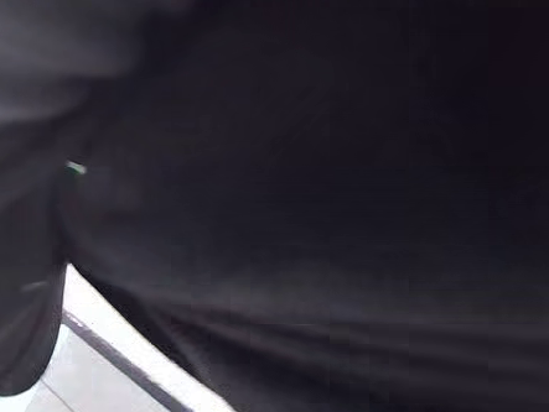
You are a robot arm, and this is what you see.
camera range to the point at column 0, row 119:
4.6 cm
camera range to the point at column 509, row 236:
4.7 cm
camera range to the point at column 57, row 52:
4.3 cm
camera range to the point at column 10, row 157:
5.3 cm
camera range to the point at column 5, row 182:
5.8 cm
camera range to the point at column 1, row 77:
4.0 cm
